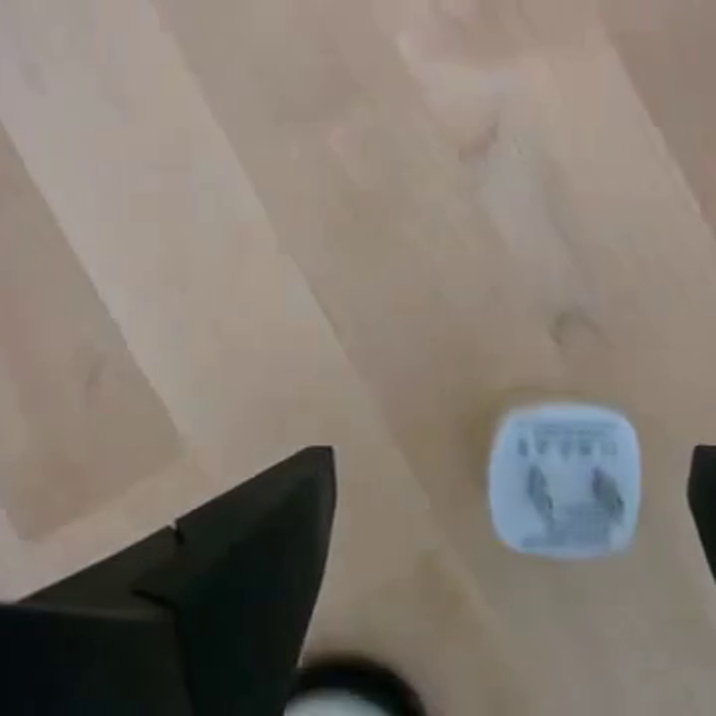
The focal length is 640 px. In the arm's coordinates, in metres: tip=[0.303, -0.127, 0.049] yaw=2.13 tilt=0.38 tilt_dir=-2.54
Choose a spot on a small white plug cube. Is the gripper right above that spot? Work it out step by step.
Small white plug cube: pixel (561, 478)
Going straight down, the gripper lands at: (497, 447)
Gap right in the picture: about 0.014 m
Gap up in the picture: about -0.006 m
Picture right, in the arm's axes = (cos(yaw), sin(yaw)) = (cos(2.13), sin(2.13)) = (-0.531, 0.848)
Picture up, in the arm's axes = (-sin(yaw), cos(yaw)) = (-0.848, -0.531)
Move = gap right * picture right + gap up * picture up = 0.014 * (-0.531, 0.848) + (-0.006) * (-0.848, -0.531) = (-0.002, 0.015) m
New position = tip + move = (0.303, -0.127) + (-0.002, 0.015) = (0.301, -0.112) m
Length of the move = sqrt((-0.002)^2 + 0.015^2) = 0.015 m
Lined up (within 0.02 m)? 0.015 < 0.02, so yes
